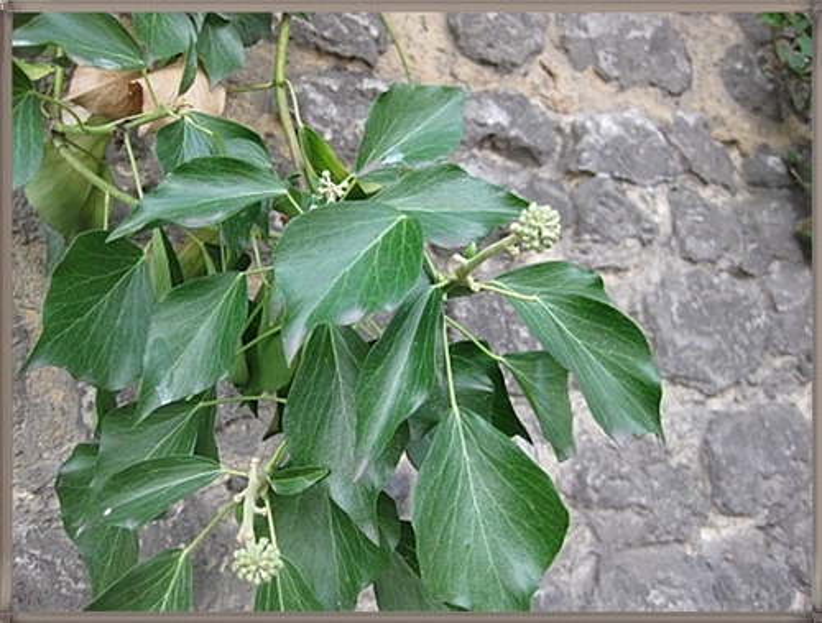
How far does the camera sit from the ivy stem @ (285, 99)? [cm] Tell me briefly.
68.5cm, roughly.
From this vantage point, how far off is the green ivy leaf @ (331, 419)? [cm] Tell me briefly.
The camera is 51.9cm from the green ivy leaf @ (331, 419).
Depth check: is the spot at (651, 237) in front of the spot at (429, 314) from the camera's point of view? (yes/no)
no
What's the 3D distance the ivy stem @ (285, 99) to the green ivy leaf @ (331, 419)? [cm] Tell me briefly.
Estimated: 23.2cm.
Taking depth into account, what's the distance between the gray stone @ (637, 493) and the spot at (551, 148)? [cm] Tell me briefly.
approx 23.6cm
